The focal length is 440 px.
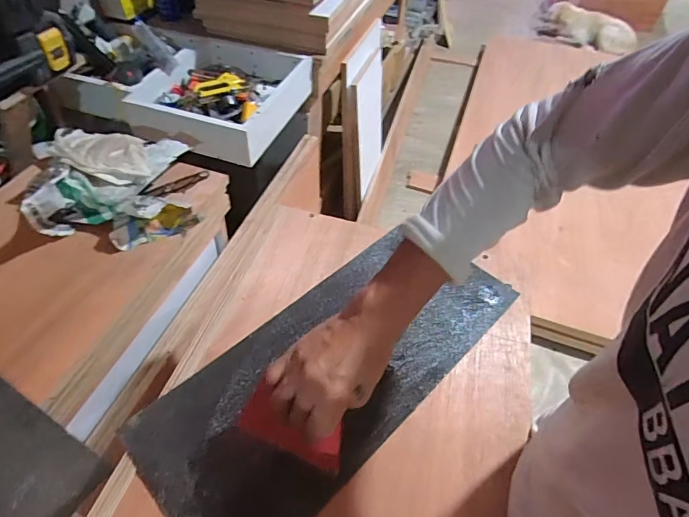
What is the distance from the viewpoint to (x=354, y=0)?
4.407 ft

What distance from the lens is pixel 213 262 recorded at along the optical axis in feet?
3.37

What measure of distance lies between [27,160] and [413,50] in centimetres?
222.9

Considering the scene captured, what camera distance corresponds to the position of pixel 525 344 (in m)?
0.57

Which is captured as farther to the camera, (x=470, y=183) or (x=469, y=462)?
(x=469, y=462)

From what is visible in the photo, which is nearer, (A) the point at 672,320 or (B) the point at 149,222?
(A) the point at 672,320

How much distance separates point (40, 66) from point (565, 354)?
5.585 ft

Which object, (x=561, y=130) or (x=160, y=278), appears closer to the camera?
(x=561, y=130)

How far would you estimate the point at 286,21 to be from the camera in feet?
3.90

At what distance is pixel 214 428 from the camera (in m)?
0.47

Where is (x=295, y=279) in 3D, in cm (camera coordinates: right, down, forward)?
(-7.1, 2.8, 62.3)

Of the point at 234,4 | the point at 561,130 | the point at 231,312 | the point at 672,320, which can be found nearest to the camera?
the point at 672,320

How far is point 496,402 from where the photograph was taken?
0.52 metres

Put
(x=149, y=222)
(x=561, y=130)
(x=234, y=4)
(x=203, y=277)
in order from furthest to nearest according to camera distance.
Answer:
1. (x=234, y=4)
2. (x=203, y=277)
3. (x=149, y=222)
4. (x=561, y=130)

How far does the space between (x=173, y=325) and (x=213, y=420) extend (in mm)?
457

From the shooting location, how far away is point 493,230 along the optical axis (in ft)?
1.39

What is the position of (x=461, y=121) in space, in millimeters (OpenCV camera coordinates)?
(678, -808, 2606)

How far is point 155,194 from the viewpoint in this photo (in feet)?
2.81

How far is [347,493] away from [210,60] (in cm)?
127.9

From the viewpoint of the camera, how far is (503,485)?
1.496 ft

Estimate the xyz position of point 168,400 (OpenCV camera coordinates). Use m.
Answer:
(-0.195, 0.157, 0.482)

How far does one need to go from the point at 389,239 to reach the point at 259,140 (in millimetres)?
518

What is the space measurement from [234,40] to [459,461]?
4.044 feet
